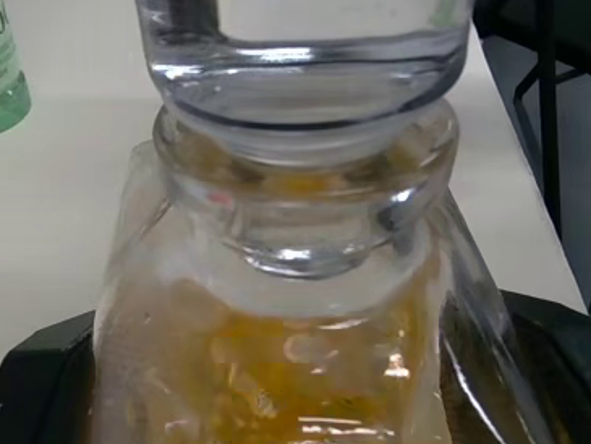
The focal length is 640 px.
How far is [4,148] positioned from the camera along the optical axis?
0.327 metres

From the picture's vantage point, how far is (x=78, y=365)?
71 mm

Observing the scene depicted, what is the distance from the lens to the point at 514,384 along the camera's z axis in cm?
7.2

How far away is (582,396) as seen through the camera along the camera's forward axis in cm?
6.9

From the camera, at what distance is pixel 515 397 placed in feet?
0.231

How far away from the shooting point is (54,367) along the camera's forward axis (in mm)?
69
